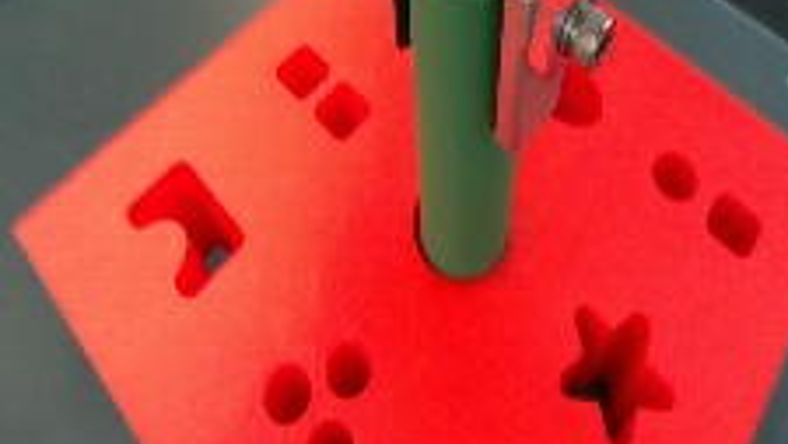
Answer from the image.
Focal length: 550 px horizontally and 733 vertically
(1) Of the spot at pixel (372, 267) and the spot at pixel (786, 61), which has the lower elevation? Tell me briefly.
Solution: The one that's lower is the spot at pixel (786, 61).
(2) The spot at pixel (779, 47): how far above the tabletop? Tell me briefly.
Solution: The spot at pixel (779, 47) is 0.0 centimeters above the tabletop.
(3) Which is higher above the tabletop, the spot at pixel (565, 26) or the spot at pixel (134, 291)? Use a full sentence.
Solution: Of the spot at pixel (565, 26) and the spot at pixel (134, 291), the spot at pixel (565, 26) is higher.
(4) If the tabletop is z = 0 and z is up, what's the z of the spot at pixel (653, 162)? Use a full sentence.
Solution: Measured up from the tabletop, the spot at pixel (653, 162) is at 4.8 centimeters.
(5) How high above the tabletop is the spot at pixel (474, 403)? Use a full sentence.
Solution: Measured up from the tabletop, the spot at pixel (474, 403) is at 4.9 centimeters.
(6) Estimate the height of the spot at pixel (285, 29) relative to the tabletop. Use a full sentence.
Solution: Measured up from the tabletop, the spot at pixel (285, 29) is at 4.5 centimeters.
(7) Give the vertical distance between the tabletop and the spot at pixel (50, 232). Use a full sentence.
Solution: Relative to the tabletop, the height of the spot at pixel (50, 232) is 4.6 centimeters.
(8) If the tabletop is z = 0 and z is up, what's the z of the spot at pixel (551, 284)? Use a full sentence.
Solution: Relative to the tabletop, the height of the spot at pixel (551, 284) is 4.9 centimeters.
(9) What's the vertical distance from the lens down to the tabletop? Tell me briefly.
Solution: The camera is 22.2 centimeters above the tabletop.
